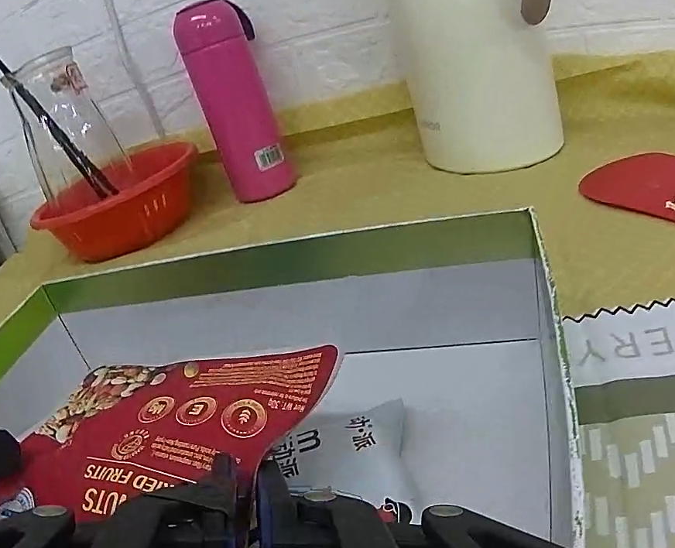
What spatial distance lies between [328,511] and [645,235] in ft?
1.023

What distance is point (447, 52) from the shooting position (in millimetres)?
437

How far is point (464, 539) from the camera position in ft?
0.264

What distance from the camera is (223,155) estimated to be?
1.785ft

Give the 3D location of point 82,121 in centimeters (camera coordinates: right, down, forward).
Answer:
(-23.8, -15.1, 50.0)

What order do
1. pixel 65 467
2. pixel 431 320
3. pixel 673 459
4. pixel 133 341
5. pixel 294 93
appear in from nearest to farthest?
pixel 65 467 → pixel 673 459 → pixel 431 320 → pixel 133 341 → pixel 294 93

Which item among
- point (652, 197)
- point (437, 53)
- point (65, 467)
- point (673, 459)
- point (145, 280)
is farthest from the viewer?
point (437, 53)

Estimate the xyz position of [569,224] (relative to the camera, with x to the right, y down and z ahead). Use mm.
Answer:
(156, -35, 364)

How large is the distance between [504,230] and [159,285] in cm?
17.7

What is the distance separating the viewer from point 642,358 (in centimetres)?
23.7

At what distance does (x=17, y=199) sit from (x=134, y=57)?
285 mm

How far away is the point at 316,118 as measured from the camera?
590 mm

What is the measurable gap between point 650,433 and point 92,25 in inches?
25.48

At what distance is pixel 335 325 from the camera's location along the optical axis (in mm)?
286

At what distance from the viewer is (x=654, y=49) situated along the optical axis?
1.626ft

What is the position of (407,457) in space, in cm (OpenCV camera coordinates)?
(3.0, 7.4, 22.7)

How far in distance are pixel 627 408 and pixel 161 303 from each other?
0.239 m

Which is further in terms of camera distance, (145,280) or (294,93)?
(294,93)

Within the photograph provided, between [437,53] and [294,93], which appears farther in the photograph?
[294,93]

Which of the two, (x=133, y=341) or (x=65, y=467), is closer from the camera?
(x=65, y=467)

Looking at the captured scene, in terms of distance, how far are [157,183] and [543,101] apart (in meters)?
0.344

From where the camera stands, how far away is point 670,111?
19.13 inches

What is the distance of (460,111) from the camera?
1.498 ft
